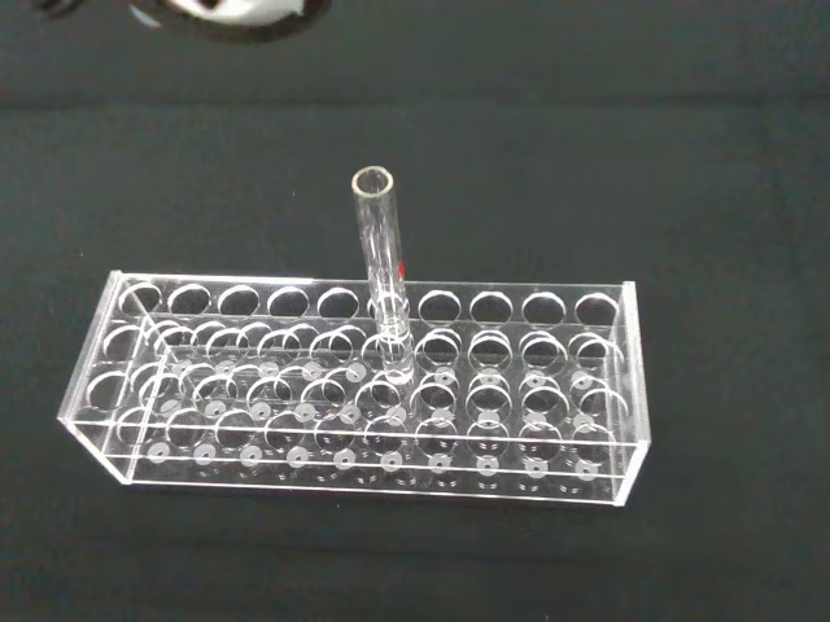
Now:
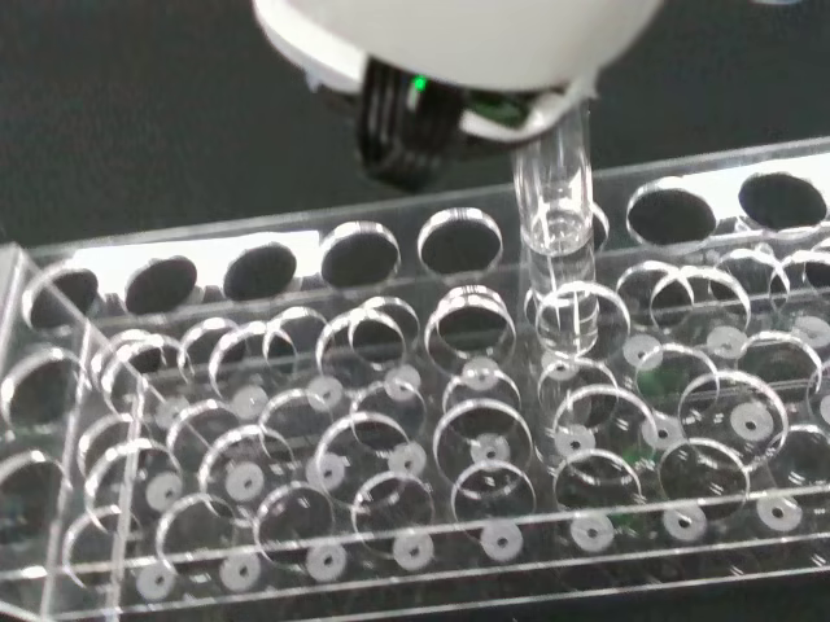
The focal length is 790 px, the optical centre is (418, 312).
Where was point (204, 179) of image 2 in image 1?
[220, 234]
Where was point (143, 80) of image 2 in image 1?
[193, 162]
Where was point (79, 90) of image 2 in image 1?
[152, 161]
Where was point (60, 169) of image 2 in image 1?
[134, 212]
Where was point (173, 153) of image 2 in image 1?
[204, 214]
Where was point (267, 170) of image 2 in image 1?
[259, 234]
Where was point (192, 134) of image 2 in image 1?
[218, 203]
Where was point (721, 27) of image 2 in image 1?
[546, 191]
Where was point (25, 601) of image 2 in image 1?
[95, 442]
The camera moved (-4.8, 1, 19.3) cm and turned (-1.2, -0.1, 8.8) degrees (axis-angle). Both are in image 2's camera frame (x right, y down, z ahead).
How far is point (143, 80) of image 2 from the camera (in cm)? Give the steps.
In image 1: (193, 162)
Lens distortion: small
With the camera's turn undone = (193, 162) rotated by (1.2, 0.1, -8.8) degrees = (172, 181)
Shift in y = 181 - 80 = 101 px
Pixels from centre = 181 - 312 = -131 px
Depth = (focal length · move down - pixels from centre · move ahead) / shift = (790 · 1 - (-131) · 19.3) / 101 = (790 - (-2528.3)) / 101 = 3318.3 / 101 = 32.9 cm
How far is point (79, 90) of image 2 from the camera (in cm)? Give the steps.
In image 1: (152, 161)
Lens distortion: small
With the camera's turn undone = (152, 161) rotated by (1.2, 0.1, -8.8) degrees = (131, 187)
Shift in y = 187 - 90 = 97 px
Pixels from centre = 187 - 312 = -125 px
Depth = (focal length · move down - pixels from centre · move ahead) / shift = (790 · 1 - (-125) · 19.3) / 97 = (790 - (-2412.5)) / 97 = 3202.5 / 97 = 33.0 cm
